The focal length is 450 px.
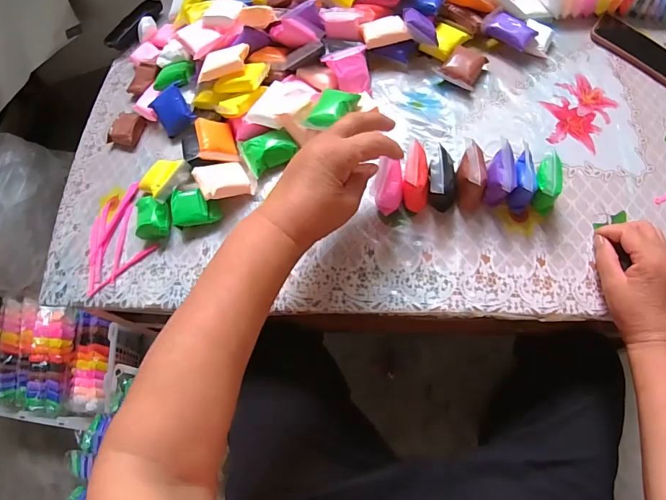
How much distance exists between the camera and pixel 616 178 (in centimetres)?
43.9

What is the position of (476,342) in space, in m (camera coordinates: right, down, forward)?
(0.326, 0.207, 0.960)

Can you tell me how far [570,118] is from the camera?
474 mm

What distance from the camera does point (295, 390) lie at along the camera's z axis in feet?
1.879

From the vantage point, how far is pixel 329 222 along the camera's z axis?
357 mm

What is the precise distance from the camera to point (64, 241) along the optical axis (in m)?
0.522

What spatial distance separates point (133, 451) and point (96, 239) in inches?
13.59

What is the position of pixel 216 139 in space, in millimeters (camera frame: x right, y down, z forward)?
(-135, -129, 490)

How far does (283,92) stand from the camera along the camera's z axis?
0.485 meters

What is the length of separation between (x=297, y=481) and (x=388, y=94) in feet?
1.516

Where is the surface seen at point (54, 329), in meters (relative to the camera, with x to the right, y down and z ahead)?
(-0.726, 0.176, 0.974)

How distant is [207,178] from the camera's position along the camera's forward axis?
46.4cm

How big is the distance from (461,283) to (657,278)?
0.644ft

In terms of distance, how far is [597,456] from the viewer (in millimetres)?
392

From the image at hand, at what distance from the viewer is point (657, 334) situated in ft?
1.103

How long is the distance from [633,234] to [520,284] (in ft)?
0.421

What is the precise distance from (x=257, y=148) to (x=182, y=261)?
149 millimetres

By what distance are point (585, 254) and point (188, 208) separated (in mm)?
427
